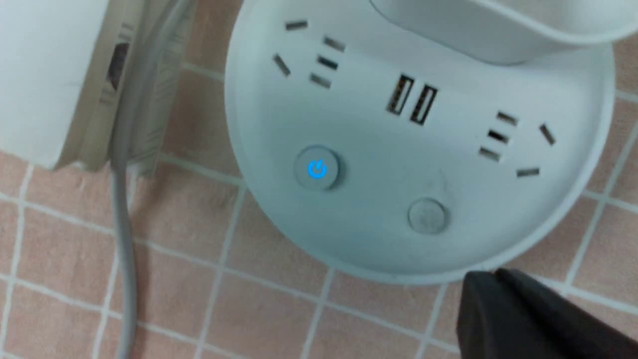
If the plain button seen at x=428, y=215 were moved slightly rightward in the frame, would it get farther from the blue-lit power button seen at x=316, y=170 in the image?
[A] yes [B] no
[A]
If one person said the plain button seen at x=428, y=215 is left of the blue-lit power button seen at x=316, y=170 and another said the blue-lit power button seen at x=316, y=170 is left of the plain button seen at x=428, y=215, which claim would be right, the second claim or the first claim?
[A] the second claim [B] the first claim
[A]
